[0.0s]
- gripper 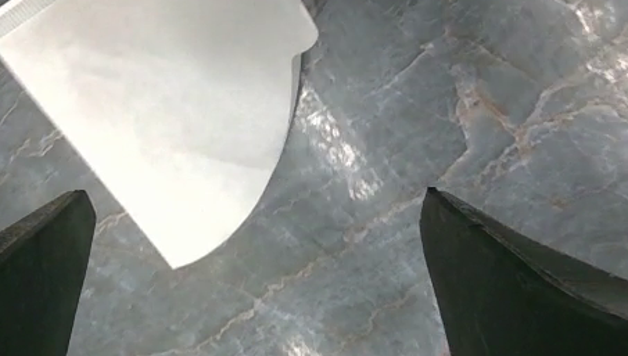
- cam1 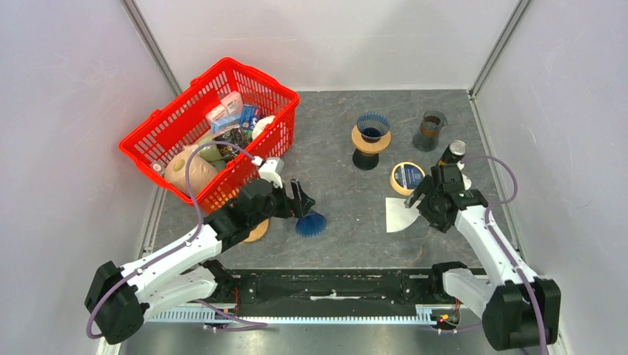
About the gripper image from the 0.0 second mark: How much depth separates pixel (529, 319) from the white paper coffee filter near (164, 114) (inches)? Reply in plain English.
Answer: Around 4.3 in, I think.
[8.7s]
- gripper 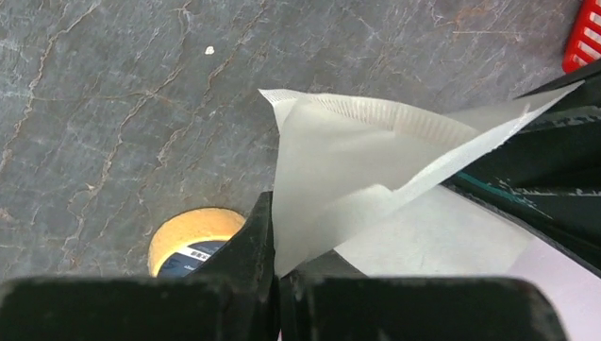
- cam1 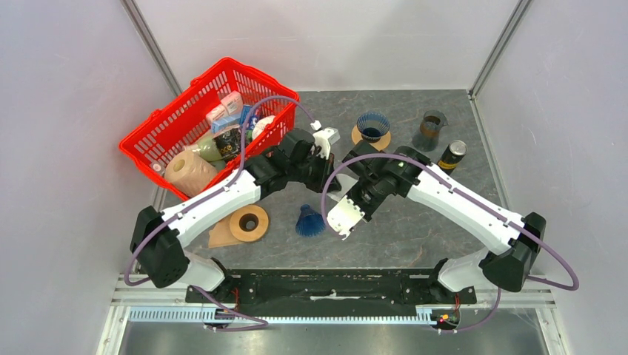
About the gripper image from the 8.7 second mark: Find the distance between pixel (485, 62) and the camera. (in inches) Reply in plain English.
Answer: 15.7 in.
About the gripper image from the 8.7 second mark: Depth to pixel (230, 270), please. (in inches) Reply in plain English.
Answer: 3.1 in from the camera.
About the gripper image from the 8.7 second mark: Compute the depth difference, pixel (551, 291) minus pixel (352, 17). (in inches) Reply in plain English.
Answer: The gap is 11.1 in.
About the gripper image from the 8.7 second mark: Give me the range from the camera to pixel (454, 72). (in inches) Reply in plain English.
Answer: I'd say 15.4 in.
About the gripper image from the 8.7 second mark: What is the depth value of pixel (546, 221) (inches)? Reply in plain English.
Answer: Around 5.1 in.
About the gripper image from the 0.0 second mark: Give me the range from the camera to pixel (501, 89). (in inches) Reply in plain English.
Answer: Roughly 7.3 in.
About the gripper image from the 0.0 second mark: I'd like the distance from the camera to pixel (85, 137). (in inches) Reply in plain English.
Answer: The depth is 8.6 in.
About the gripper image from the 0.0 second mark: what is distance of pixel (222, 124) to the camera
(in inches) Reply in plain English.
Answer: Roughly 8.0 in from the viewpoint.
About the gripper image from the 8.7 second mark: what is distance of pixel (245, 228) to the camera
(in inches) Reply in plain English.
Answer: I'd estimate 4.2 in.
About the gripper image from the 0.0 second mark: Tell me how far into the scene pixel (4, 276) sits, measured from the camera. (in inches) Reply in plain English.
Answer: It's about 3.8 in away.
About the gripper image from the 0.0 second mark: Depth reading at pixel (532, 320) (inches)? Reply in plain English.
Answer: Looks like 3.7 in.
